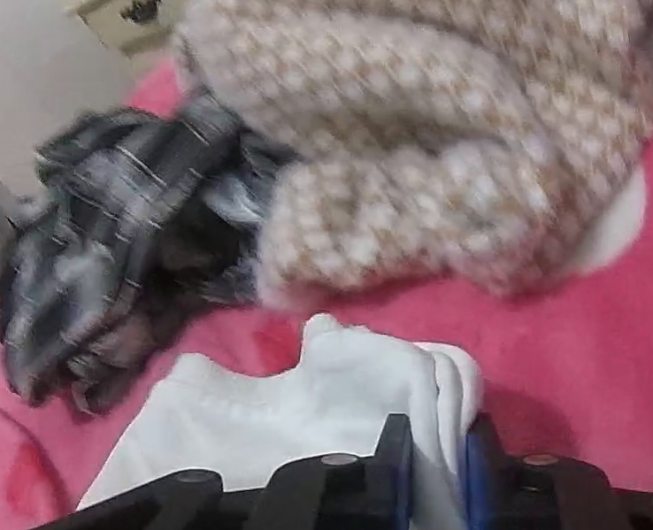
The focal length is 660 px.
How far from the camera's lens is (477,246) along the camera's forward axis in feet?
0.706

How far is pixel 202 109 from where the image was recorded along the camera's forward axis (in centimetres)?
31.7

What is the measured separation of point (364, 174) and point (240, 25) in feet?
0.302

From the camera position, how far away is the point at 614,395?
0.607 feet

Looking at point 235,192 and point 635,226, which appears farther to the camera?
point 235,192

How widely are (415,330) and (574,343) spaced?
0.062m

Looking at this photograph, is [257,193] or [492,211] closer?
[492,211]

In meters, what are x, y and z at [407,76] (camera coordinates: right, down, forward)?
(0.028, -0.069, 0.234)

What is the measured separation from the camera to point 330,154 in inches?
10.10

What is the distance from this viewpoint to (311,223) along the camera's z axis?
10.31 inches

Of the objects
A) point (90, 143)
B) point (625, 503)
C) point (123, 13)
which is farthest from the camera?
point (123, 13)

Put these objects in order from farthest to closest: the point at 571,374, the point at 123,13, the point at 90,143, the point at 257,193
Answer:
the point at 123,13 → the point at 90,143 → the point at 257,193 → the point at 571,374

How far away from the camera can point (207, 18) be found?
0.939 feet

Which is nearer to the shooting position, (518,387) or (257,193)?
(518,387)

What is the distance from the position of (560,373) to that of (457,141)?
0.088 metres

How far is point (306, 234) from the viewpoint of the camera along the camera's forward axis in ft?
0.868

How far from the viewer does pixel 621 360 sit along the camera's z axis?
0.190 meters

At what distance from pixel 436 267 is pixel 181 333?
0.482 feet

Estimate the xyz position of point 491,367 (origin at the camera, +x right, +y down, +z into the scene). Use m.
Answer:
(0.056, 0.035, 0.221)

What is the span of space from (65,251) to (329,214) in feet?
0.540

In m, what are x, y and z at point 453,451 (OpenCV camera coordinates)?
(0.026, 0.038, 0.131)

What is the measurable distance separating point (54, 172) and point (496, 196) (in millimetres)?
300

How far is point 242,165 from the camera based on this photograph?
1.007ft
